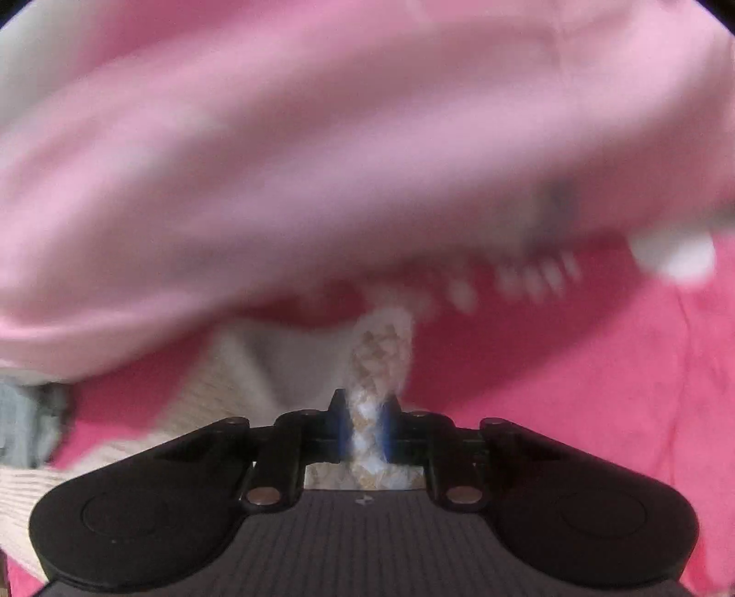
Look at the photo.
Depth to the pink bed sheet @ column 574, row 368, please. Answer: Approximately 14.7 centimetres.
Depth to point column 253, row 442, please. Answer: Approximately 8.0 centimetres.
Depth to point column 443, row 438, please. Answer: Approximately 7.8 centimetres.
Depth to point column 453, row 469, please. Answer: Approximately 6.4 centimetres.
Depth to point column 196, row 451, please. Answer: Approximately 7.2 centimetres.
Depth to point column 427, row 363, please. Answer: Approximately 17.8 centimetres.
